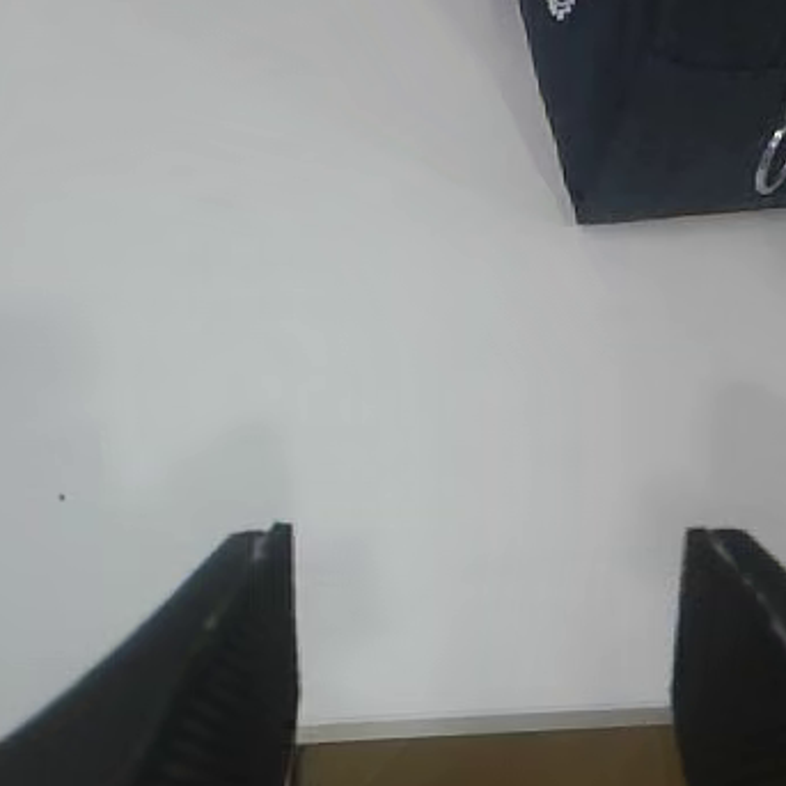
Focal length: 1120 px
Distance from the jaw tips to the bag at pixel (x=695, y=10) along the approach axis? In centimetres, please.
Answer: I'd say 25.3 centimetres.
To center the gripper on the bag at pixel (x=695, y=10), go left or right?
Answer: It's right for the bag at pixel (x=695, y=10).
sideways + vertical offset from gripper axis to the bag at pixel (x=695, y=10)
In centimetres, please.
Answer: Go 6.6 centimetres to the right and 3.6 centimetres up.
